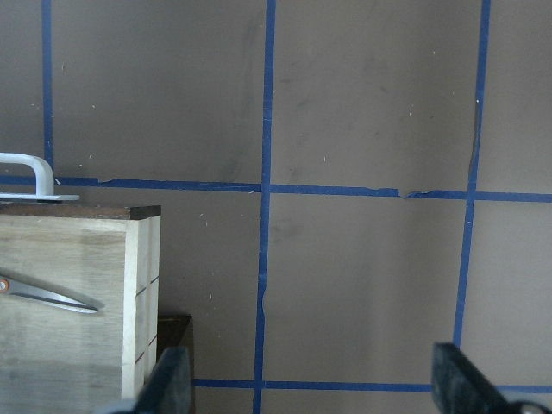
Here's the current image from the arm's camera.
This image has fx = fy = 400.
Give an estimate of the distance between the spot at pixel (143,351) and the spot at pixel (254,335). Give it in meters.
0.180 m
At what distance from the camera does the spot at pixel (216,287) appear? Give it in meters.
0.473 m
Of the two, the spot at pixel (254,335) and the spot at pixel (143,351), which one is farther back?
The spot at pixel (254,335)
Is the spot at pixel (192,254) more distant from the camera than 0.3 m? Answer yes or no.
Yes
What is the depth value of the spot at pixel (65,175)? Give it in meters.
0.454 m
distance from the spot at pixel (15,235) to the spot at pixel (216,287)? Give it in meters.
0.214 m
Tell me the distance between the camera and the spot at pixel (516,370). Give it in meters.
0.495 m
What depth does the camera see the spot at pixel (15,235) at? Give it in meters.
0.341 m
